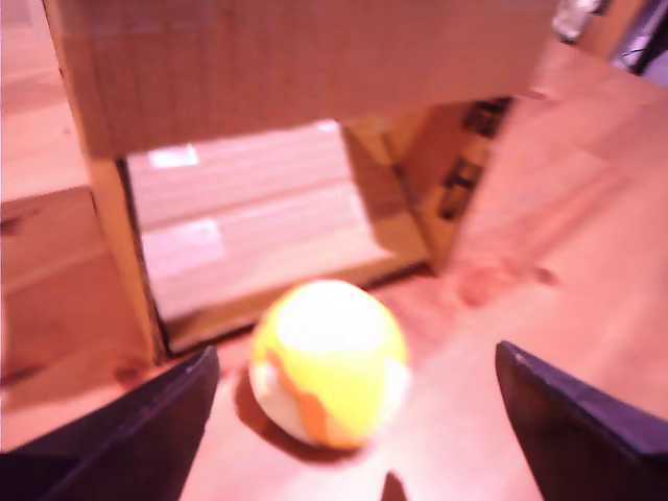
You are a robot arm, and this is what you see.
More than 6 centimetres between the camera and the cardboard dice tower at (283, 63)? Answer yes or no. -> yes
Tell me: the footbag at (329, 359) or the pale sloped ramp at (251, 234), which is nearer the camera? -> the footbag
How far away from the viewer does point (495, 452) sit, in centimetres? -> 17.3 centimetres
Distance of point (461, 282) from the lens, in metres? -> 0.228 metres
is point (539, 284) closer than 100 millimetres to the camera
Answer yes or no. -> no
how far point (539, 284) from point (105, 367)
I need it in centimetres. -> 19.7 centimetres
